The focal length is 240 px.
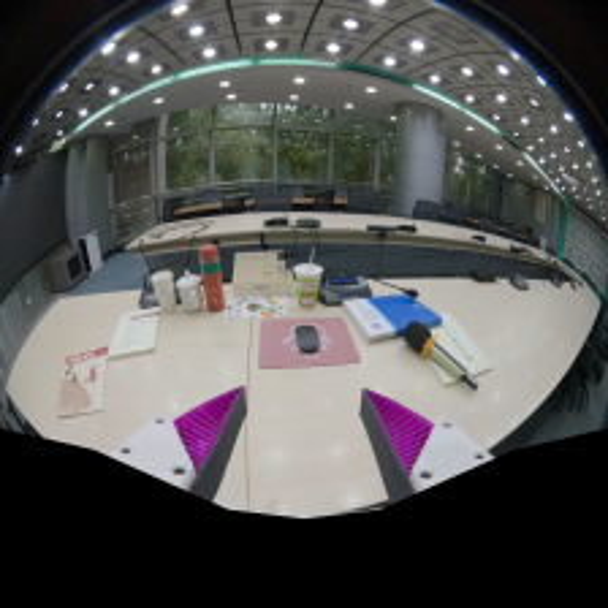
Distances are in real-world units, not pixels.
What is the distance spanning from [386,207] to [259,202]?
361.6cm

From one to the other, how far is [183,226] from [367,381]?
7.517 feet

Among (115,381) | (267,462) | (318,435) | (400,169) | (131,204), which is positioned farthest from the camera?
(131,204)

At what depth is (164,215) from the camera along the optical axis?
3.931 meters

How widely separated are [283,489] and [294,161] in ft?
18.224

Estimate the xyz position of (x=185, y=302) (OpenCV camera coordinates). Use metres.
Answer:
(-0.399, -0.002, 0.732)

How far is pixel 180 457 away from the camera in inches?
2.76

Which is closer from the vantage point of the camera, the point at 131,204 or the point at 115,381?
the point at 115,381

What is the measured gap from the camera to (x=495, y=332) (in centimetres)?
67.9

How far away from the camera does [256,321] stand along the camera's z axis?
2.398ft

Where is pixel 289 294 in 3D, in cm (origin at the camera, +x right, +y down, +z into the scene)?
(-5.7, -3.3, 88.5)

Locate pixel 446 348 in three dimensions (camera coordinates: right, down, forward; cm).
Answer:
(42.4, 13.6, 60.9)

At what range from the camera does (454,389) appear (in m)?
0.480

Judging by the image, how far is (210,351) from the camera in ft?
1.967

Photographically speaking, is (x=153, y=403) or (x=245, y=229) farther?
(x=245, y=229)

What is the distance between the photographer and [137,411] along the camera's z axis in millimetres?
395

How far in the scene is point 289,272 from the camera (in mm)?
900

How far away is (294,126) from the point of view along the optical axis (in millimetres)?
4197

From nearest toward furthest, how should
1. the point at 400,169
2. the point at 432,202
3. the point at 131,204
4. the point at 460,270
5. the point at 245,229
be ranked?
1. the point at 245,229
2. the point at 460,270
3. the point at 432,202
4. the point at 400,169
5. the point at 131,204

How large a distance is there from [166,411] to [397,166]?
15.872 feet

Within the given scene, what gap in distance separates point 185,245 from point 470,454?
205.3cm

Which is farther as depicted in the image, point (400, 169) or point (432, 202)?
point (400, 169)

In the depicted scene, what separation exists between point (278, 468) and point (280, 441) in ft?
0.195
